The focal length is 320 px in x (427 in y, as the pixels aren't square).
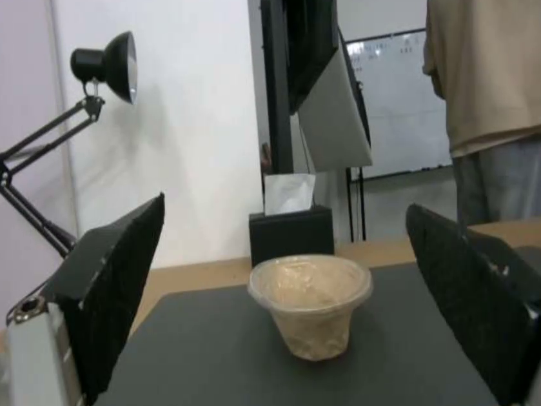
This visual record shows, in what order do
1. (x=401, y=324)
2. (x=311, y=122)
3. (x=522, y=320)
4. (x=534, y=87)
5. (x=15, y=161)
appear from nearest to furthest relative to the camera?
(x=522, y=320), (x=401, y=324), (x=15, y=161), (x=534, y=87), (x=311, y=122)

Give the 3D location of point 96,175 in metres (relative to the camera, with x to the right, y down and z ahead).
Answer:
(-0.497, -0.059, 0.877)

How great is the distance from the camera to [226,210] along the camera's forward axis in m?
0.889

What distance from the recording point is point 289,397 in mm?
316

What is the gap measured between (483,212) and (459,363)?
1.139m

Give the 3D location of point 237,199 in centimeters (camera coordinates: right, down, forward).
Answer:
(-9.3, -0.6, 88.9)

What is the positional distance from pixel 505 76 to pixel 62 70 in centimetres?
139.2

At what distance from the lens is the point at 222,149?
0.881 m

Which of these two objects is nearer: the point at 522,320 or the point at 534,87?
the point at 522,320

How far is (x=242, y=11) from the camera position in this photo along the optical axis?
86.3cm

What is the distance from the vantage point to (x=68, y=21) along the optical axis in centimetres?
85.0

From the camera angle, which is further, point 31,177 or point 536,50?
point 536,50

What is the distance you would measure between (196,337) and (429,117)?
298.2 cm

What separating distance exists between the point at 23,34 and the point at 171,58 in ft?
1.290

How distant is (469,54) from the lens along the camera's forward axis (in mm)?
1159

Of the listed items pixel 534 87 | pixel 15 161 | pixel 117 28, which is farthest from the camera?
pixel 534 87

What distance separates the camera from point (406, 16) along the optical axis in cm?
289.2

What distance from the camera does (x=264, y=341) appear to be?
426 mm

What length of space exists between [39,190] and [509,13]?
152.5 cm

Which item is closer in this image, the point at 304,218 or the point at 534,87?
the point at 304,218

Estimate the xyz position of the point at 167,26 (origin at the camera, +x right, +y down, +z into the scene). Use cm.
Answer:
(-28.4, -36.3, 86.2)

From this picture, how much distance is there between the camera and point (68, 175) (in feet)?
2.807

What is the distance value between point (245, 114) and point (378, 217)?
2625mm
